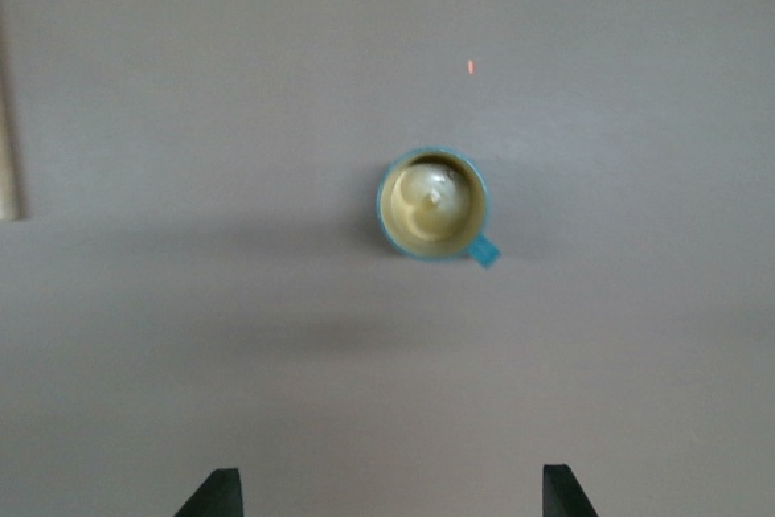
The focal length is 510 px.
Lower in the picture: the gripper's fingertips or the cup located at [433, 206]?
the gripper's fingertips
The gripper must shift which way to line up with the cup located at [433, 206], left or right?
right
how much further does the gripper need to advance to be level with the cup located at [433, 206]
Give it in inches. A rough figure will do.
12
